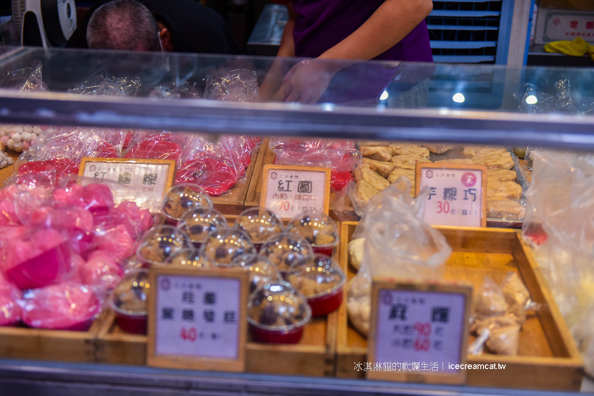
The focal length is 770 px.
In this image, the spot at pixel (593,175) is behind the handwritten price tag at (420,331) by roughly 22.7 cm.
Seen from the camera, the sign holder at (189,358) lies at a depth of 97.1 cm.
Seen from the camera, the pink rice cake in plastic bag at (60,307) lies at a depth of 100.6 cm.
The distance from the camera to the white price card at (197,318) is 95.6 cm.
